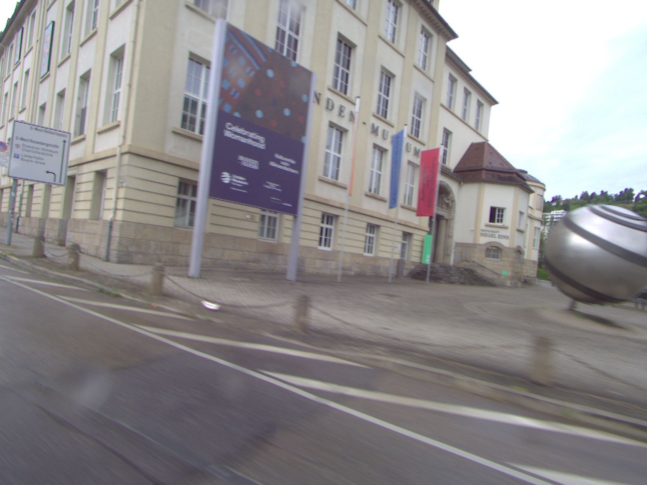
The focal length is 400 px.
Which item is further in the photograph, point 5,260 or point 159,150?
point 159,150

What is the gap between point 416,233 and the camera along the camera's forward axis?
95.1 feet

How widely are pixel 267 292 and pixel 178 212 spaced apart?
6.87 metres

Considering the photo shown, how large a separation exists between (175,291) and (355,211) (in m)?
15.3

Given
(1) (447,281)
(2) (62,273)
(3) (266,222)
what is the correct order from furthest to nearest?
(1) (447,281)
(3) (266,222)
(2) (62,273)

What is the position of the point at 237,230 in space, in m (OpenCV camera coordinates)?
(-3.80, -0.48, 17.57)

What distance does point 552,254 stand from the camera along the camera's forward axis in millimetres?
12603

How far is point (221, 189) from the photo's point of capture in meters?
13.1

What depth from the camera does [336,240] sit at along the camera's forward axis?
74.6 ft

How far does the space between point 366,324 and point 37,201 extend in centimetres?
2303

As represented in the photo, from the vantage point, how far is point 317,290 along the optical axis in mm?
13542

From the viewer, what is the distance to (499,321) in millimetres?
11291

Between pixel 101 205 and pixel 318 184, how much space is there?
10386mm

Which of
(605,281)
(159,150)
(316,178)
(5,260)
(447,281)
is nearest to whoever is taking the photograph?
(605,281)

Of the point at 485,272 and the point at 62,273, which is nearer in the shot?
the point at 62,273

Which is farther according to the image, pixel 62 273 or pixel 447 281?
pixel 447 281

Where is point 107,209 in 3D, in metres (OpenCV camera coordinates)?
(-8.28, -1.22, 15.16)

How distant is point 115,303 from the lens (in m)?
7.90

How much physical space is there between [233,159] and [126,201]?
13.9 feet

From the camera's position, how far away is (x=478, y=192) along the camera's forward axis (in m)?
34.1

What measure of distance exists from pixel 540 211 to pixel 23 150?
5149 cm

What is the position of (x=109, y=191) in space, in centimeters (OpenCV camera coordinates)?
(-816, -185, 1510)

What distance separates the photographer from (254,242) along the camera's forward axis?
59.8 ft
